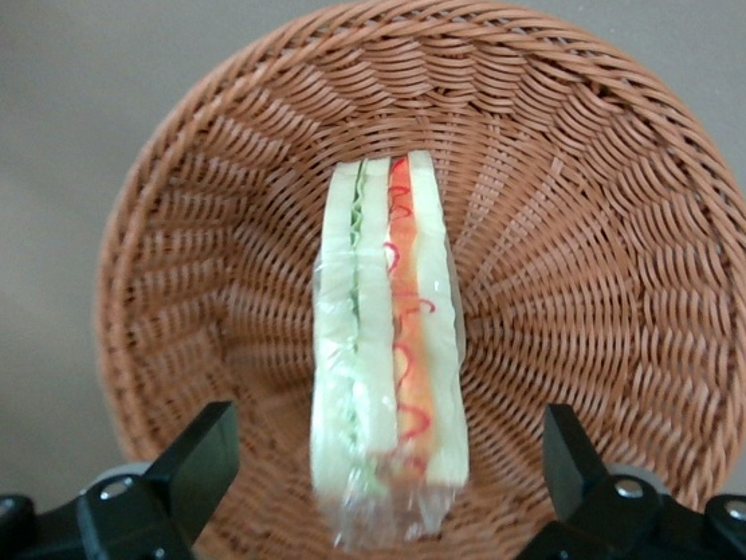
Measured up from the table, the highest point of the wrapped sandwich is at 13.0 cm.
